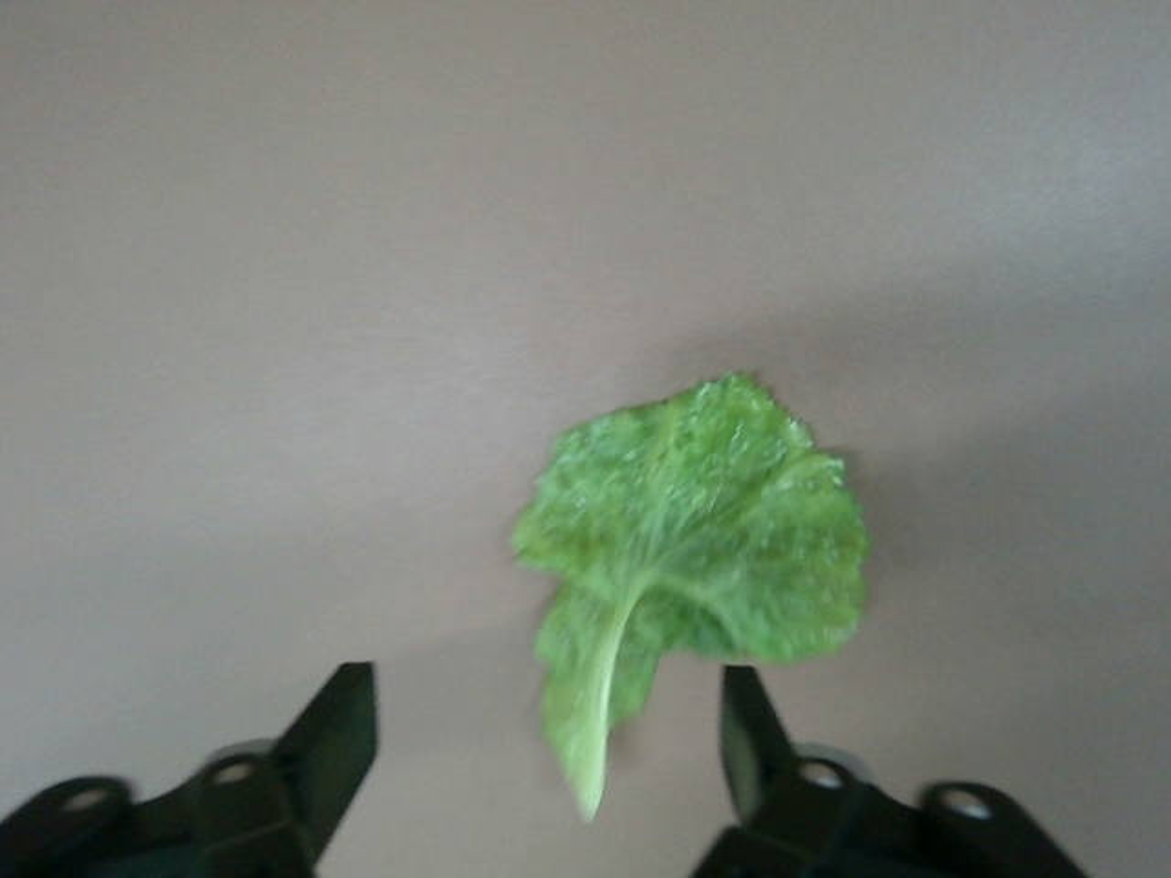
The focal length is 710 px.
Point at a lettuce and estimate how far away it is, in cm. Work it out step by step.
Location: (692, 522)
Opposite edges: (536, 654), (827, 454)
Span in pixels = √((827 - 536)² + (654 - 454)²) = 353 px
Real span ≈ 13.9 cm
Depth = focal length · real span / span in pixels = 710 · 13.9 / 353 = 28.0 cm
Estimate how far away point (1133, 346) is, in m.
0.254
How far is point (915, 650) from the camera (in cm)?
27.5
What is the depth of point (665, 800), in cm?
29.4
